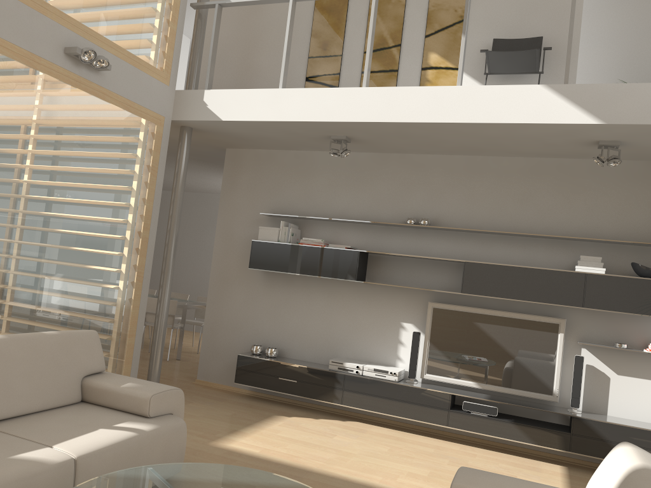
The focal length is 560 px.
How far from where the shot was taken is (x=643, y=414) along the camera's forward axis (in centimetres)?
477

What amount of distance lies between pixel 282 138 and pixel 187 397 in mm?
2779

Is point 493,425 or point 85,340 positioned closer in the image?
point 85,340

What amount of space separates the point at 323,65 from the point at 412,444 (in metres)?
3.97

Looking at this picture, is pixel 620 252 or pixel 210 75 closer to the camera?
pixel 620 252

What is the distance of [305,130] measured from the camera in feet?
17.3

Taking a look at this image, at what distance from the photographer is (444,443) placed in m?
5.07

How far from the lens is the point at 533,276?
4.91 meters

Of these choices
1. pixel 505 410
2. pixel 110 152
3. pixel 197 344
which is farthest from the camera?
pixel 197 344

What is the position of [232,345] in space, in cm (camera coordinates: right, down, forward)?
(-103, 112, 625)

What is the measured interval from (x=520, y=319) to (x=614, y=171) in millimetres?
1561

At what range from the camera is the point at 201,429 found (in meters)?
4.65

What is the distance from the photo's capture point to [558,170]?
519 cm

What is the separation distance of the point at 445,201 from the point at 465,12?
1.76m

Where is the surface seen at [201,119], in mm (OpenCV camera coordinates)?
(-1180, -1180, 5351)

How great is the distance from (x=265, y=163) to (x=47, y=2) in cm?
274

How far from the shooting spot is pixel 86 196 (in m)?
4.57

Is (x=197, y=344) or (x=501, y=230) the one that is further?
(x=197, y=344)

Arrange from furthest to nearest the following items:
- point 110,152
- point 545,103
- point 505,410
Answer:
point 505,410 > point 110,152 > point 545,103

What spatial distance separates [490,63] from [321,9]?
2.12m

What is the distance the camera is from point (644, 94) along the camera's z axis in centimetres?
400

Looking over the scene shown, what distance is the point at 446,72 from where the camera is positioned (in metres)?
5.65

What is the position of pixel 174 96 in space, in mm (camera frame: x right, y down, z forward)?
(-1469, -1438, 5486)
